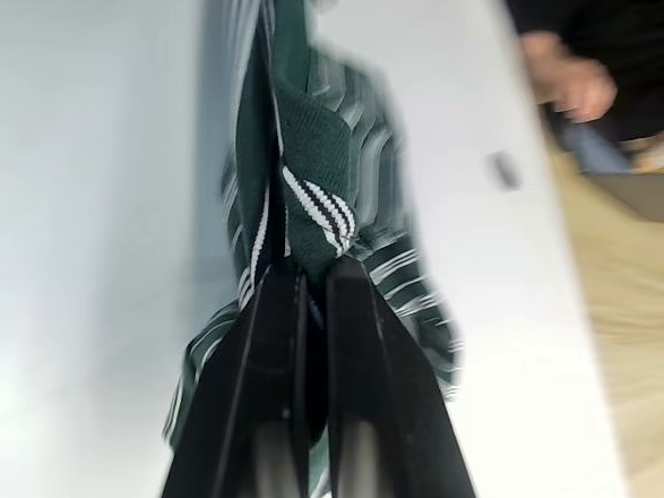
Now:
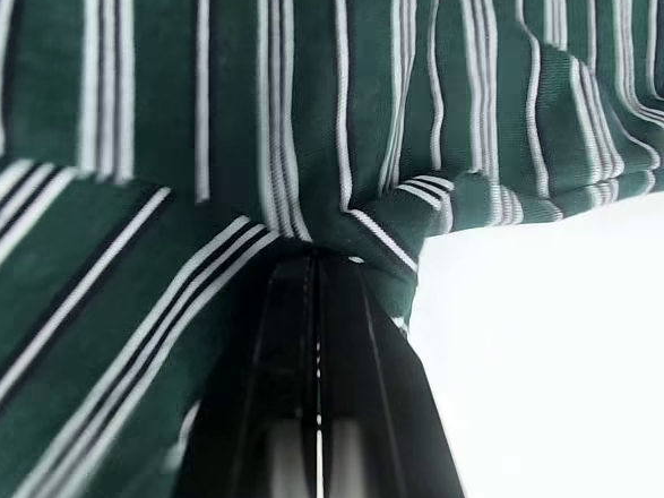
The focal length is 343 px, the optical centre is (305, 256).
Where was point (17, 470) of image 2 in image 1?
out of view
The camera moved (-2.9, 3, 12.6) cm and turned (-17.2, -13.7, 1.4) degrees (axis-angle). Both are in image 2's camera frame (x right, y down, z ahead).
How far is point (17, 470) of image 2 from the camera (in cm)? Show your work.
Match in image 1: out of view, so can't triangulate
Depth by eye ≈ 7.8 cm
